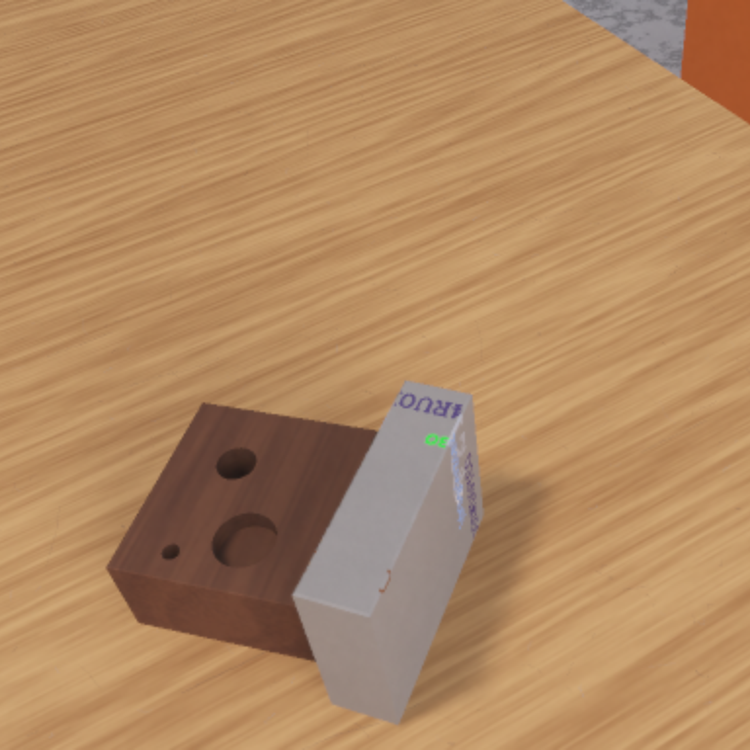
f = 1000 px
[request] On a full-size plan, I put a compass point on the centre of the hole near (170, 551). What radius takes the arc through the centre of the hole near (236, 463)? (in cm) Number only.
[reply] 4.1
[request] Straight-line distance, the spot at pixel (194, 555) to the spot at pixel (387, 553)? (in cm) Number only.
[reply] 8.3
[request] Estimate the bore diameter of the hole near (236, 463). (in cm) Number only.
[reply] 1.5
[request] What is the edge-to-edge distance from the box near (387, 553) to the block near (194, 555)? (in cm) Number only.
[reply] 1.0
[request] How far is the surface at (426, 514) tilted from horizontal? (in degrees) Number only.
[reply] 88
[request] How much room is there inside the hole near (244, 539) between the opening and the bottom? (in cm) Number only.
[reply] 0.8
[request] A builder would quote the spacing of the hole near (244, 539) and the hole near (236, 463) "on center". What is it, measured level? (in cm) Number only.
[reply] 3.5
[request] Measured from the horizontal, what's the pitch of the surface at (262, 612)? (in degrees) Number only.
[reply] 90
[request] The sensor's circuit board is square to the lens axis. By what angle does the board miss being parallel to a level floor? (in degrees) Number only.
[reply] 45
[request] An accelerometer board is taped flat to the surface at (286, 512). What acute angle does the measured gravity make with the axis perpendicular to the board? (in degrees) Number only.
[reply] 0
